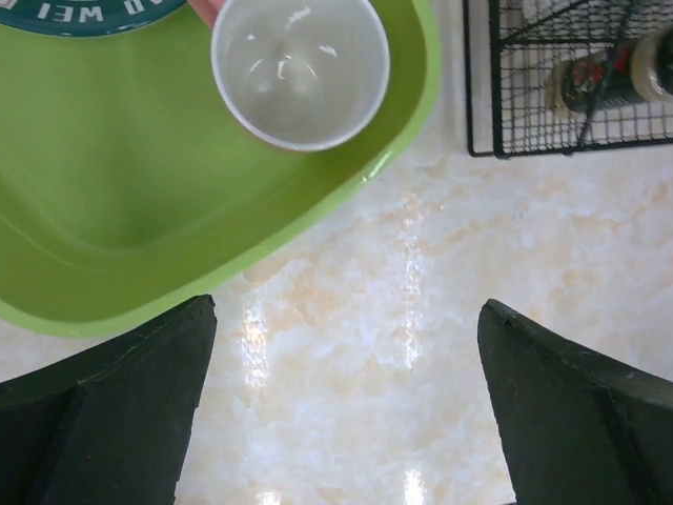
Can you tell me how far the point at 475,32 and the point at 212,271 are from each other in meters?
0.257

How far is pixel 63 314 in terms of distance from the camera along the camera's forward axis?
23.6cm

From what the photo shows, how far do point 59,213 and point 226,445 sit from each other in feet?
0.664

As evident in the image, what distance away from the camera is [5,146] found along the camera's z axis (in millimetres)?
276

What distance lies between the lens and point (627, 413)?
7.0 cm

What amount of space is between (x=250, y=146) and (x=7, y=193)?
0.491ft

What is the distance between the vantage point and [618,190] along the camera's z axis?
0.382 m

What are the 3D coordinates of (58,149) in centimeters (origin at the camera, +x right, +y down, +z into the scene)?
(-17.4, -6.4, 28.4)

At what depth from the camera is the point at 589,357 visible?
0.095 meters

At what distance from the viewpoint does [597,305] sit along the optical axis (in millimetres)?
397

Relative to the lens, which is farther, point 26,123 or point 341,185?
point 26,123

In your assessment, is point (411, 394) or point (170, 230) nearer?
point (170, 230)

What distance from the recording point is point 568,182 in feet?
1.214

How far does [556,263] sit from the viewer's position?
0.380m

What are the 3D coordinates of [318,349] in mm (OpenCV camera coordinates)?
(-14, 74, 346)

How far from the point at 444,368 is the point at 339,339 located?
9.5 centimetres

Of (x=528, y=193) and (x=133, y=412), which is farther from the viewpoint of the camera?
(x=528, y=193)

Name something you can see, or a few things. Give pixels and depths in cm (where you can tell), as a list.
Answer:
- pale cup (300, 65): 30.4 cm
- teal-rimmed plate (67, 12)
